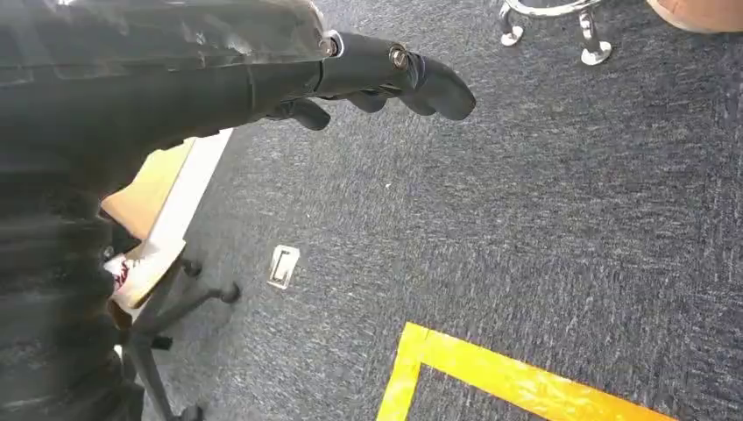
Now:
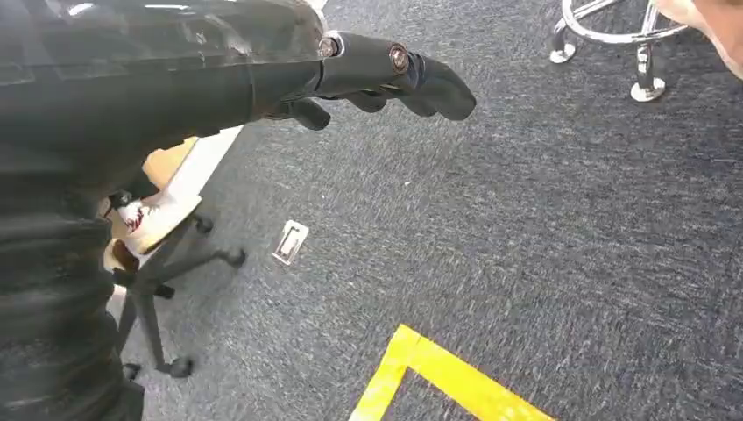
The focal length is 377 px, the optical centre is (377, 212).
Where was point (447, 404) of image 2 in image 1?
[467, 392]
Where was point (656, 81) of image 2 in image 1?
[602, 44]
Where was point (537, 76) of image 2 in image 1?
[492, 61]
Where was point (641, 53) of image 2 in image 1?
[583, 20]
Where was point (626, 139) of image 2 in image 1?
[586, 102]
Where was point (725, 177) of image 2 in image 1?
[682, 118]
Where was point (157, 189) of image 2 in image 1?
[138, 241]
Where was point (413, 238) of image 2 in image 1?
[403, 236]
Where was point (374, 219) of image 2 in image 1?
[362, 227]
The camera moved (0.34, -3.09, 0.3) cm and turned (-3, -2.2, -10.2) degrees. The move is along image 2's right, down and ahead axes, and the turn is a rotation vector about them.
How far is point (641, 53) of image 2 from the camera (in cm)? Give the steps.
Match in image 1: (583, 20)
Lens distortion: small
Without the rotation = (583, 20) rotated by (3, 2.2, 10.2) degrees = (642, 33)
Parallax in y = 33 - 53 = -20 px
Pixels from centre = 33 - 212 = -179 px
Depth = (focal length * move down - pixels from centre * move ahead) / parallax = (377 * (-3.09) - (-179) * 0.3) / (-20) = (-1164.93 - (-53.7)) / (-20) = -1111.23 / (-20) = 55.6 cm
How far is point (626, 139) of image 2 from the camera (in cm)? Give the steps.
Match in image 1: (586, 102)
Lens distortion: small
Without the rotation = (586, 102) rotated by (3, 2.2, 10.2) degrees = (627, 119)
Parallax in y = 119 - 139 = -20 px
Pixels from centre = 119 - 212 = -93 px
Depth = (focal length * move down - pixels from centre * move ahead) / parallax = (377 * (-3.09) - (-93) * 0.3) / (-20) = (-1164.93 - (-27.9)) / (-20) = -1137.03 / (-20) = 56.9 cm
